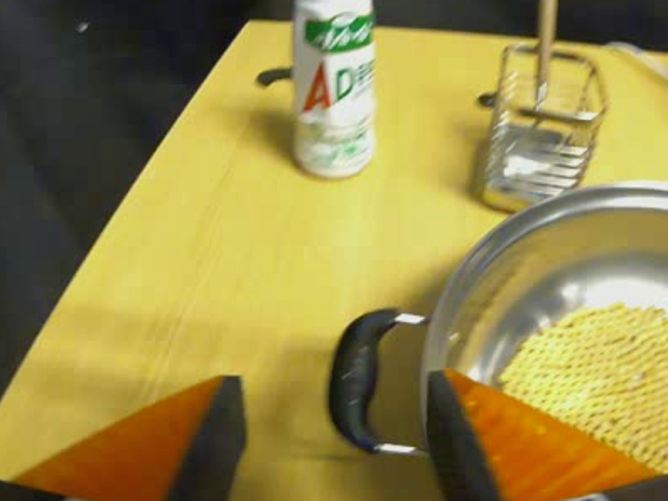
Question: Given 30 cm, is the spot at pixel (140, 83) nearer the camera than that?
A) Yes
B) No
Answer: B)

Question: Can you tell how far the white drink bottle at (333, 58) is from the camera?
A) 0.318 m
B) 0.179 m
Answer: A)

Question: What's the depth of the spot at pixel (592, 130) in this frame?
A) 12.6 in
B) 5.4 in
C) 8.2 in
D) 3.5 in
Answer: A)

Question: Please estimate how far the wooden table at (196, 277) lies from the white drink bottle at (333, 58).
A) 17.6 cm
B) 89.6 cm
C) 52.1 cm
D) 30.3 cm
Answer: A)

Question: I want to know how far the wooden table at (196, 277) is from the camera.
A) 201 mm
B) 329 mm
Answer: B)

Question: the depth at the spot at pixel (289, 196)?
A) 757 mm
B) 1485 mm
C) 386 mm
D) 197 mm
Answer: C)

